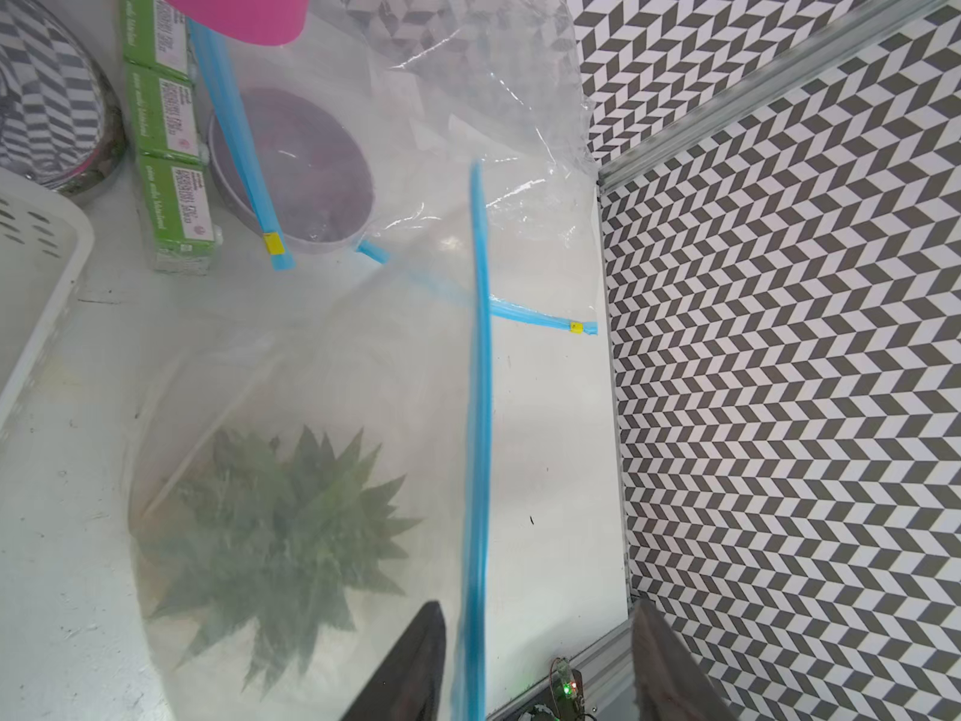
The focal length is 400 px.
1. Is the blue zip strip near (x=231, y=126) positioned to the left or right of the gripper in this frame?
left
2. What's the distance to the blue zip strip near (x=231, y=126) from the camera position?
roughly 29.0 centimeters
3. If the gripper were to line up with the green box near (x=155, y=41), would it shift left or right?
left
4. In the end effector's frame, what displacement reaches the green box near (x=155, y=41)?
22.2 centimeters left, 15.2 centimeters up and 25.2 centimeters forward
